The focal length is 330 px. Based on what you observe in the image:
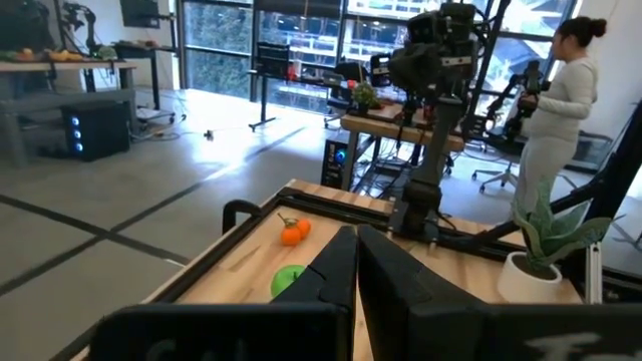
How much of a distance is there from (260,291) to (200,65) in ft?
18.137

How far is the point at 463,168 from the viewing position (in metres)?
4.127

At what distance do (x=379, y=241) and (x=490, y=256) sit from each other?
0.800m

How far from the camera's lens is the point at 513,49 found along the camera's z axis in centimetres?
415.3

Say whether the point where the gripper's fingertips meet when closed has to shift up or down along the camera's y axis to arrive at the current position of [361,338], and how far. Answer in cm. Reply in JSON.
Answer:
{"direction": "down", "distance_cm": 22.9}

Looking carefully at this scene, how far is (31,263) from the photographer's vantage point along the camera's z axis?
1.815 m

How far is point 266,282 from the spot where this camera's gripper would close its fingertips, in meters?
0.545

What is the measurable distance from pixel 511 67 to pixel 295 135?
9.943 ft

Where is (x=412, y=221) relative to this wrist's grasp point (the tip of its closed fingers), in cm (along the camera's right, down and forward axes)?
(21.0, 7.3, 69.8)

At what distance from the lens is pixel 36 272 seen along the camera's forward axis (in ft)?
5.755

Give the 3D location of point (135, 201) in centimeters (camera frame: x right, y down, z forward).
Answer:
(-149.7, 13.6, 256.9)

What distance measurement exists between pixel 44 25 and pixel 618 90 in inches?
241.67

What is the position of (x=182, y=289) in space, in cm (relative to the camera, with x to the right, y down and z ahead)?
(-24.7, 18.3, 56.3)

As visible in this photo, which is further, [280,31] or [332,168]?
[280,31]

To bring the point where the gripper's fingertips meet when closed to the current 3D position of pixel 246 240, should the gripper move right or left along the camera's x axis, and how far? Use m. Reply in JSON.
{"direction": "left", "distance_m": 0.185}

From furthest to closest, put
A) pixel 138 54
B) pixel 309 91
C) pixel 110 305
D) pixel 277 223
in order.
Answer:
pixel 309 91 > pixel 138 54 > pixel 110 305 > pixel 277 223

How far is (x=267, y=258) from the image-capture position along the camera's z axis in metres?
0.683

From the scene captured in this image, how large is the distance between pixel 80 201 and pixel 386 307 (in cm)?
306.2

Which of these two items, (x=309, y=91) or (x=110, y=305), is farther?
(x=309, y=91)

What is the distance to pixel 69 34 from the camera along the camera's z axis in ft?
10.563

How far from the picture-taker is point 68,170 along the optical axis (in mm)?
2912

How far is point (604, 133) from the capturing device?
3.973 m

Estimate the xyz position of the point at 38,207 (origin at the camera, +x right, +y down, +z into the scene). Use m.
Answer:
(-2.078, 0.168, 2.339)

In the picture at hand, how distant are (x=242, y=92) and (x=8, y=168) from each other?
10.403ft

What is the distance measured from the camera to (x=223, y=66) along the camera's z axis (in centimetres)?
521.8

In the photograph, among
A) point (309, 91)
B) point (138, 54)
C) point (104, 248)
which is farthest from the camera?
point (309, 91)

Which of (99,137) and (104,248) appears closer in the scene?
(104,248)
